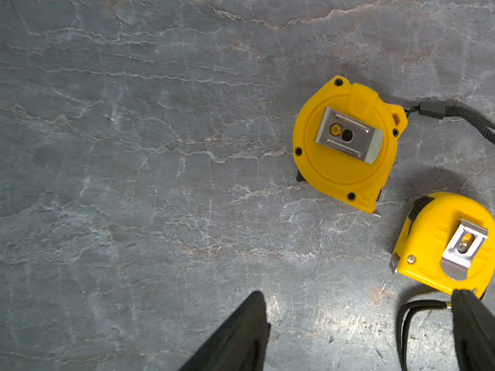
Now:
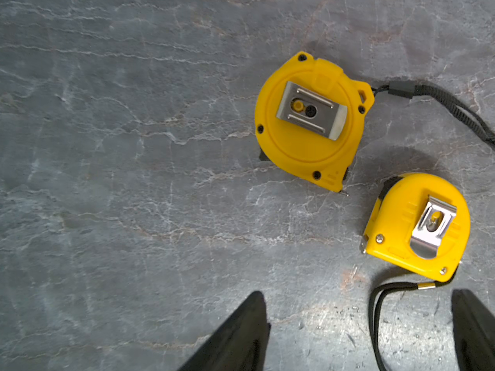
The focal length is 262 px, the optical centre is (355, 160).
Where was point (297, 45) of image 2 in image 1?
[330, 66]
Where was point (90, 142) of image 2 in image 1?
[136, 160]
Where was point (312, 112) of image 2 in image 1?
[348, 136]
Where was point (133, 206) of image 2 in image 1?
[174, 221]
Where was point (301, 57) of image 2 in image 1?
[338, 82]
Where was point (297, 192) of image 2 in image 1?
[329, 210]
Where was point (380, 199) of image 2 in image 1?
[410, 219]
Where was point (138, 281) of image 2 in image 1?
[178, 292]
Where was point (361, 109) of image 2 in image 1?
[395, 132]
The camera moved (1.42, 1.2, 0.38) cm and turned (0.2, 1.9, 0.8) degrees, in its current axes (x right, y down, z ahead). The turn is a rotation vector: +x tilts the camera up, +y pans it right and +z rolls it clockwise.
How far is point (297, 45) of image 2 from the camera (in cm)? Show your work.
Match in image 1: (330, 66)
Lens distortion: small, but non-square pixels can throw off triangulation
Depth ≈ 16.3 cm
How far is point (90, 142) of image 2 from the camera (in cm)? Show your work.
Match in image 1: (136, 160)
Lens distortion: small
Corrected for the turn = (136, 160) rotated by (-0.2, -1.9, -0.8) degrees = (121, 164)
Shift in x = 121 - 90 = 31 px
Pixels from centre = 121 - 355 = -234 px
Depth = (focal length × move right - pixels from centre × move ahead) / shift = (262 × 1.42 - (-234) × 0.38) / 31 = (372.04 - (-88.92)) / 31 = 460.96 / 31 = 14.9 cm
